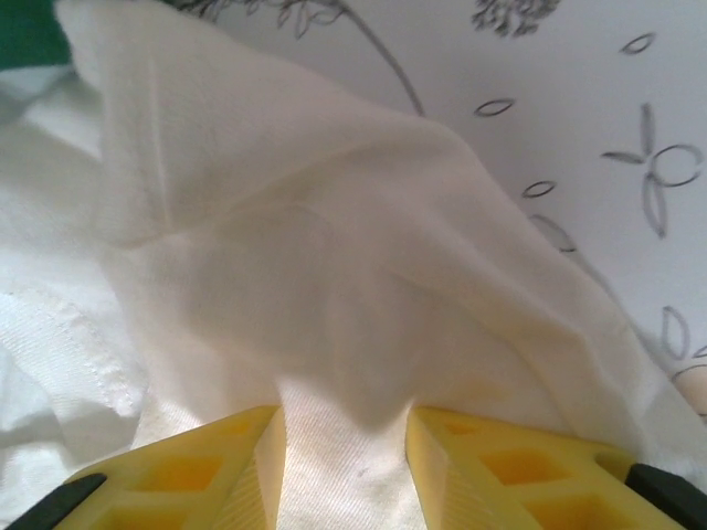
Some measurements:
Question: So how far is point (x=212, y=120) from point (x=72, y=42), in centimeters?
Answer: 3.1

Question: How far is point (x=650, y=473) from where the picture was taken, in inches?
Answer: 2.4

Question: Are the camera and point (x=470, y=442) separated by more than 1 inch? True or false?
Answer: True.

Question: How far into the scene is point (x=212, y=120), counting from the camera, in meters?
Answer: 0.076

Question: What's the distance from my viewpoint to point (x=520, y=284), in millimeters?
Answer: 75

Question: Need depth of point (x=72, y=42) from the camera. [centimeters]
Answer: 7.9

